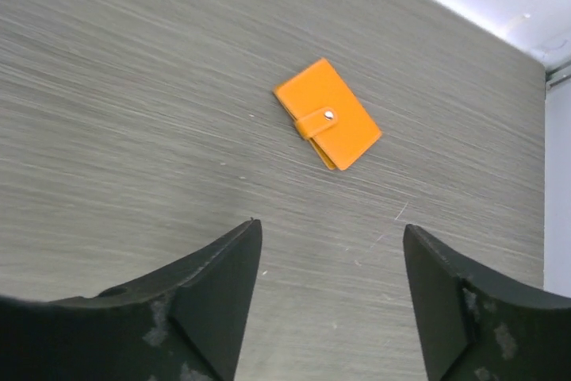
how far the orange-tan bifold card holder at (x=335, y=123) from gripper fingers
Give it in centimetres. I estimate 22.4 cm.
